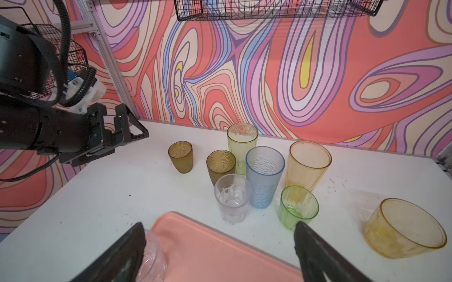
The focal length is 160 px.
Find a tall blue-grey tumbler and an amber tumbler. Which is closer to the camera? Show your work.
Tall blue-grey tumbler: pixel (266, 162), depth ≈ 39.0 cm
Amber tumbler: pixel (181, 149), depth ≈ 48.8 cm
Depths: 39.0 < 48.8
Closer to the camera: tall blue-grey tumbler
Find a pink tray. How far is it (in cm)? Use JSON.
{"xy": [206, 256], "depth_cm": 33.8}
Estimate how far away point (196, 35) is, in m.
0.53
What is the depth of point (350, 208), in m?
0.39
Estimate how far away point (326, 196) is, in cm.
42.1
